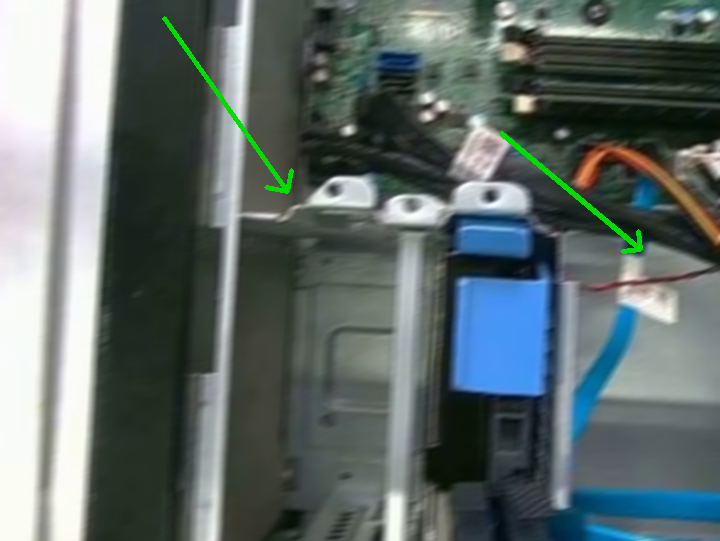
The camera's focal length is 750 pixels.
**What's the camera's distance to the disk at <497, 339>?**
Roughly 17 cm from the viewpoint.

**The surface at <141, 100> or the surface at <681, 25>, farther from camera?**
It would be the surface at <681, 25>.

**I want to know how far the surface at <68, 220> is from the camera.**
The depth is 35 cm.

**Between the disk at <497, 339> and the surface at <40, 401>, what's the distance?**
Just about 26 cm.

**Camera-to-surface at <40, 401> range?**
Estimated at 36 cm.

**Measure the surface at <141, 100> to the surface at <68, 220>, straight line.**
I get 21 cm.

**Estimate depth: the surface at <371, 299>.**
Looks like 33 cm.

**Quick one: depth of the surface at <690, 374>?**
Depth: 31 cm.

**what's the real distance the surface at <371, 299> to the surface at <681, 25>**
Looks like 17 cm.

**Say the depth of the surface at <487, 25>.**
Roughly 31 cm from the viewpoint.

